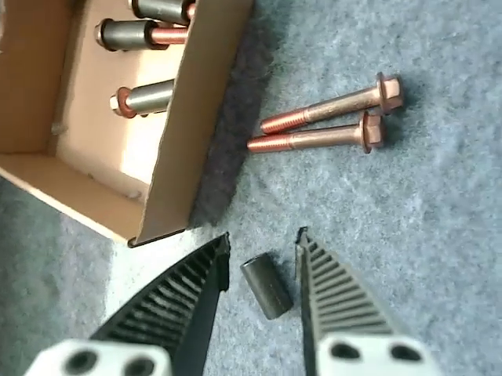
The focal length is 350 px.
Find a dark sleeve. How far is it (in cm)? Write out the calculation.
Pixel: (267, 285)
Endpoints: (253, 257), (282, 314)
Apparent size = √((282 - 253)² + (314 - 257)²) = 64 px
Real size ≈ 3.5 cm
Depth = focal length · real size / apparent size = 350 · 3.5 / 64 = 19.1 cm
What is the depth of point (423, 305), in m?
0.177
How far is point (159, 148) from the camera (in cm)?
18.2
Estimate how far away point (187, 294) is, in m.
0.097
